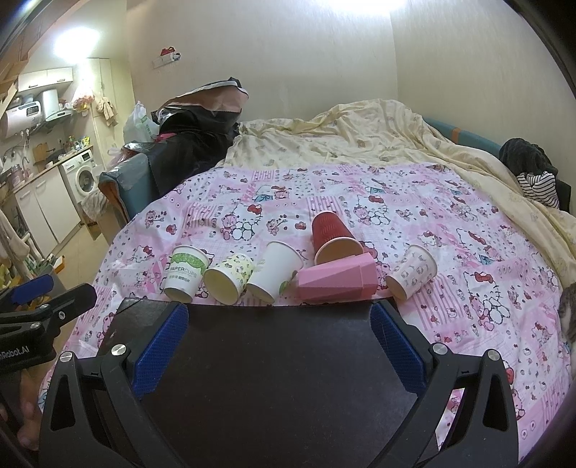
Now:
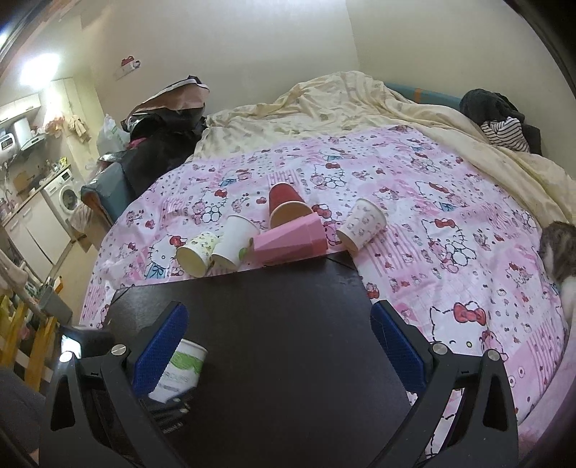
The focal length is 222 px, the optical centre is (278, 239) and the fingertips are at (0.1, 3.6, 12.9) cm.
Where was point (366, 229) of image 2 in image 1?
[419, 279]
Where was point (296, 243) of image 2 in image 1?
[346, 285]
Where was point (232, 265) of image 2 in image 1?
[269, 298]
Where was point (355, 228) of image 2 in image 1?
[409, 277]
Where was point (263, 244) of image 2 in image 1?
[310, 281]
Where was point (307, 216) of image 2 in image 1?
[360, 257]
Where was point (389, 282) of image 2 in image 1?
[434, 337]
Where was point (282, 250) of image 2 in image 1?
[329, 290]
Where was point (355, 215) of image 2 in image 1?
[410, 262]
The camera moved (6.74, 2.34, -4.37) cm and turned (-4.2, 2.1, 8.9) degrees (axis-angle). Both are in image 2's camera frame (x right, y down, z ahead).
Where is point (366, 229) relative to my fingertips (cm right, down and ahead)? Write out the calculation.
Match in image 1: (419, 279)
Lens distortion: too large to triangulate
Estimated depth ≈ 34.3 cm
Right of the camera ≈ 14.3 cm
Down from the camera ≈ -1.7 cm
Offset = (right, down, depth) − fingertips = (14.3, -1.7, 34.3) − (0.1, 3.6, 12.9) = (14.2, -5.3, 21.4) cm
If I closed now, would that point be between the fingertips? no
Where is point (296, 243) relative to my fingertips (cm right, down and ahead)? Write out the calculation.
Match in image 1: (346, 285)
Lens distortion: too large to triangulate
Estimated depth ≈ 36.5 cm
Right of the camera = (x − centre x) × depth / focal length = (296 − 278) × 36.5 / 222 = 3.0 cm
Down from the camera = (y − centre y) × depth / focal length = (243 − 239) × 36.5 / 222 = 0.7 cm
Offset = (right, down, depth) − fingertips = (3.0, 0.7, 36.5) − (0.1, 3.6, 12.9) = (2.9, -2.9, 23.6) cm
If I closed now, would that point be between the fingertips? no
